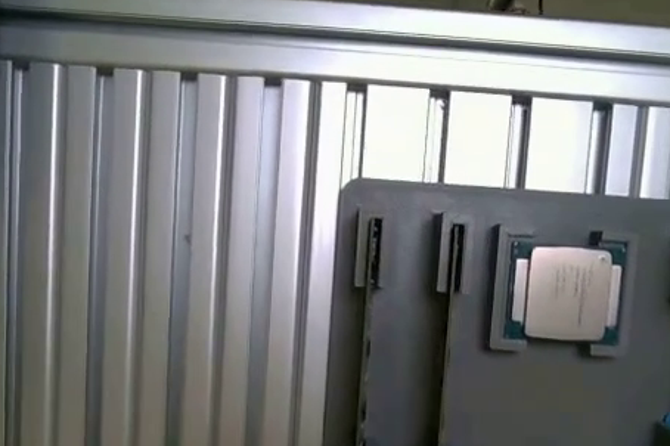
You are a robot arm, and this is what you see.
[INFO] the grey plastic holder block at (555,415) z distance from camera: 281 mm
[INFO] the square silver processor chip distance to camera: 263 mm
[INFO] the square silver processor chip width (real): 39 mm
[INFO] point-to-point distance the grey plastic holder block at (555,415)–the square silver processor chip at (568,307): 55 mm
